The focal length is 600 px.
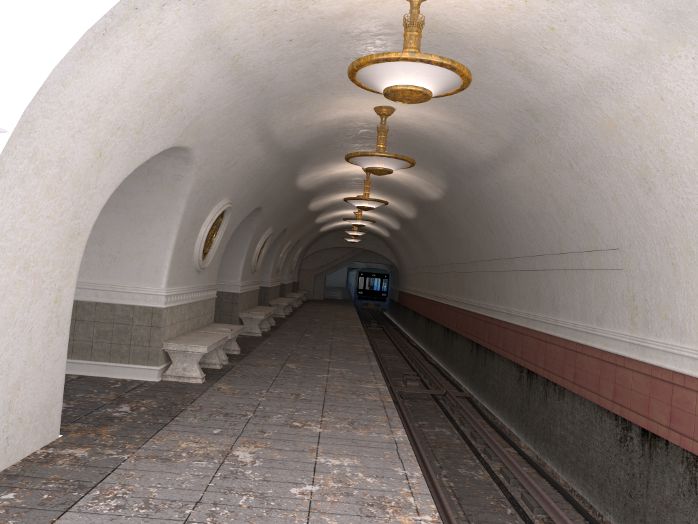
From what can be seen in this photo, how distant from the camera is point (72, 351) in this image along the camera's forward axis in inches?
314

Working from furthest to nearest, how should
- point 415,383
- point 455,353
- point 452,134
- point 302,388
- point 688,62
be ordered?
point 455,353
point 415,383
point 452,134
point 302,388
point 688,62

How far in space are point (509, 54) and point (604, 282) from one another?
315 cm

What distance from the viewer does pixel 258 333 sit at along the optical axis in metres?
14.1

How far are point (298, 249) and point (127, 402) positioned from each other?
796 inches

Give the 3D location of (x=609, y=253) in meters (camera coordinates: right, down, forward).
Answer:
(3.06, -0.10, 7.10)

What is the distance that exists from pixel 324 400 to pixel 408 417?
404cm

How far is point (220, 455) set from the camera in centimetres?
514

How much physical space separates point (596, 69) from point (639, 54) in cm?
57

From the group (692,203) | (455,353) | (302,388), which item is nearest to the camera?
(692,203)

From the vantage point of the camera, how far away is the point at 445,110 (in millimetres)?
8073

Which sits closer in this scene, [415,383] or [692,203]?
[692,203]

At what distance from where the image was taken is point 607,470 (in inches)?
286

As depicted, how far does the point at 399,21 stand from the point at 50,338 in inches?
163

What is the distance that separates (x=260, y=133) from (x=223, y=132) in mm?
1067

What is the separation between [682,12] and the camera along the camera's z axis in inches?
155

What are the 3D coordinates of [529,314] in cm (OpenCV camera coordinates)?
(307, 89, 1030)

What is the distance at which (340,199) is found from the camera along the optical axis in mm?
18898

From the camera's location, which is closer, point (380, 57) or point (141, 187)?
point (380, 57)

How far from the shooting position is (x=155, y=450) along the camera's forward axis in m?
5.11

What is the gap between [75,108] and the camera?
4182mm

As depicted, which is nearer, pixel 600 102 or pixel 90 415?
pixel 600 102

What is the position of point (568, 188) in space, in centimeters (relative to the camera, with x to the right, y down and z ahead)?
(271, -90, 744)
